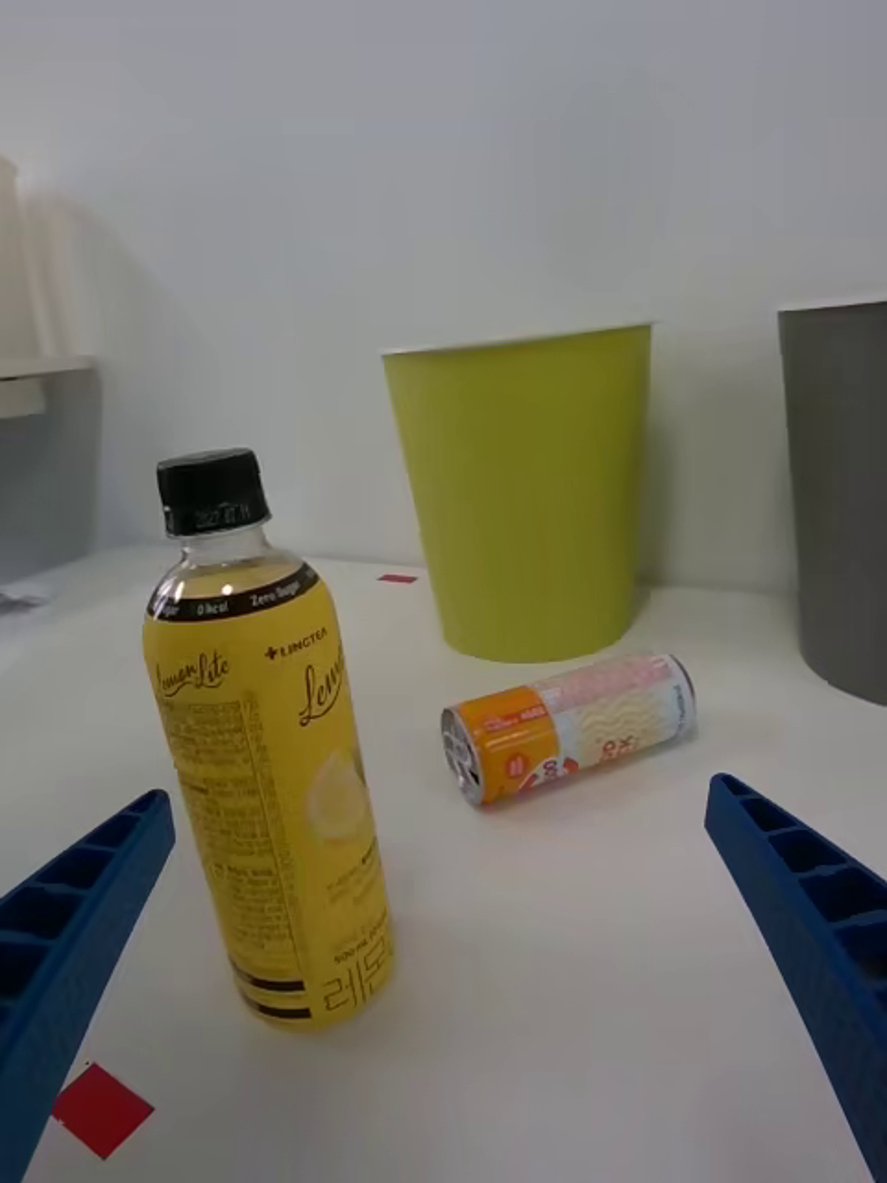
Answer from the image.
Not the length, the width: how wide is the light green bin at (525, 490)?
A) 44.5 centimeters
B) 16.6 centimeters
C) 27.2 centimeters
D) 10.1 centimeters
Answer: B
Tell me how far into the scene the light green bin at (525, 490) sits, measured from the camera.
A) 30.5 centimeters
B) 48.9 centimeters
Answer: B
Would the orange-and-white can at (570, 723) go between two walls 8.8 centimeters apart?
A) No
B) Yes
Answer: B
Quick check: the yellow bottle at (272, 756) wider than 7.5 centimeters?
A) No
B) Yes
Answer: A
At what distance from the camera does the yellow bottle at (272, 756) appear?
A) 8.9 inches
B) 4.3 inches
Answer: A
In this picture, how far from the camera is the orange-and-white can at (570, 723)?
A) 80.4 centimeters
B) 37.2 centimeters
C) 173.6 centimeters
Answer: B
